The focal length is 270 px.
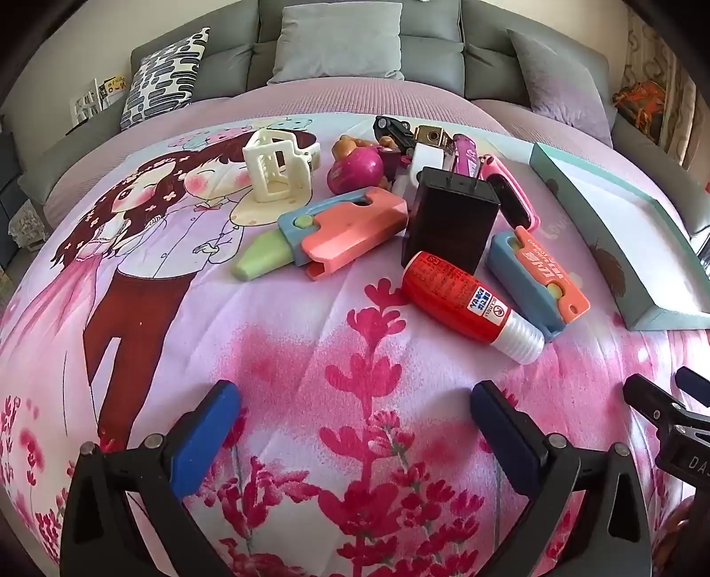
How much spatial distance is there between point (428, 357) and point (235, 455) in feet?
0.29

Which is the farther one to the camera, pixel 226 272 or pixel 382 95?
pixel 382 95

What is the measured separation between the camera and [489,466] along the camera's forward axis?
83mm

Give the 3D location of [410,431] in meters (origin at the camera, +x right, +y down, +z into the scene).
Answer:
(0.022, 0.048, 0.094)

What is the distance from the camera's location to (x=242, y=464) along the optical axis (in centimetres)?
8.4

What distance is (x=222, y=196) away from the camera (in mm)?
196

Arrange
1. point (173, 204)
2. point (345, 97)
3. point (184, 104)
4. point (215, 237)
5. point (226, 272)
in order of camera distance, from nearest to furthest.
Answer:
point (226, 272) < point (215, 237) < point (173, 204) < point (345, 97) < point (184, 104)

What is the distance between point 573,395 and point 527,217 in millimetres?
119

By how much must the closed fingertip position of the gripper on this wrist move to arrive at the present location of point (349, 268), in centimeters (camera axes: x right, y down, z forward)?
(-0.2, -5.5, 1.3)

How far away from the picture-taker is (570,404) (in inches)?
3.74

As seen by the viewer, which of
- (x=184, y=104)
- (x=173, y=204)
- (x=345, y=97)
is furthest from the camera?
(x=184, y=104)

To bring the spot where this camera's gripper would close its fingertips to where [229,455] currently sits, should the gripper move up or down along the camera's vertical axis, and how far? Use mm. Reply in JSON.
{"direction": "down", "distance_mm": 23}

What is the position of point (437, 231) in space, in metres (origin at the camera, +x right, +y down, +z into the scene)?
(0.040, -0.036, 0.124)

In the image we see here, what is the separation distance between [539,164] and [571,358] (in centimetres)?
22.7

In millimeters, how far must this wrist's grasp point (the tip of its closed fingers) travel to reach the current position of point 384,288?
46

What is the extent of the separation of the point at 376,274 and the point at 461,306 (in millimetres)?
48

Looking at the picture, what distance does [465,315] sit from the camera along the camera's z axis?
113 mm

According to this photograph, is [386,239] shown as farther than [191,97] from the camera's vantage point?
No

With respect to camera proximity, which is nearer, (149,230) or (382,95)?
(149,230)

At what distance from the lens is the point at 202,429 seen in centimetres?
7.3

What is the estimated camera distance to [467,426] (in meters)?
0.09

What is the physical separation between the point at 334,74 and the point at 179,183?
671 mm

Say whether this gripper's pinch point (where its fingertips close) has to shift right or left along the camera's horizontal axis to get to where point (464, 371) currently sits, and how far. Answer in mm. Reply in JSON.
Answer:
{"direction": "right", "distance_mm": 48}

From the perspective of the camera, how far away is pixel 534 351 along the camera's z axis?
0.346ft

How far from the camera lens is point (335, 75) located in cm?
57.8

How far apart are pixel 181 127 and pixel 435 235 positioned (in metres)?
0.66

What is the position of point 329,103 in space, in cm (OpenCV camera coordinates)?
(-4.4, -36.5, 39.3)
